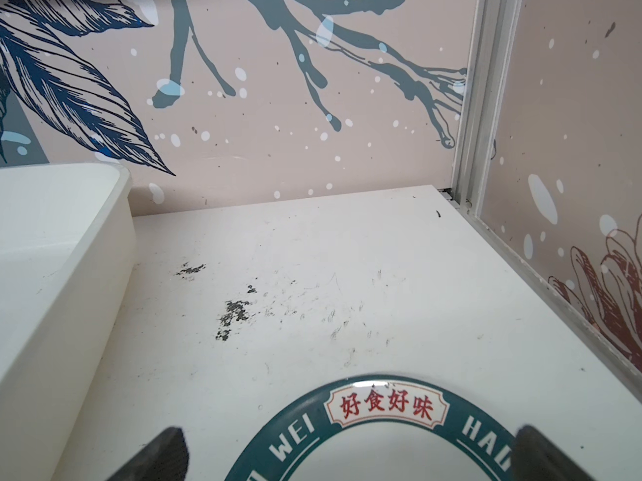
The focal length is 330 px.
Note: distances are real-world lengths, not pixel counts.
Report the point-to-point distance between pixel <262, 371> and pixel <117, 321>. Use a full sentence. Measured in 3D, the distance from pixel <262, 371> to pixel <117, 321> is 5.8in.
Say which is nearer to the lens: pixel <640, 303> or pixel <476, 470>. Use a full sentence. Between pixel <476, 470> and pixel <640, 303>, the nearer to the camera turns out to be pixel <476, 470>.
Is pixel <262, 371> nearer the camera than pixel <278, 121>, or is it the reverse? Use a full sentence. Between pixel <278, 121> and pixel <262, 371>, the nearer to the camera turns out to be pixel <262, 371>.
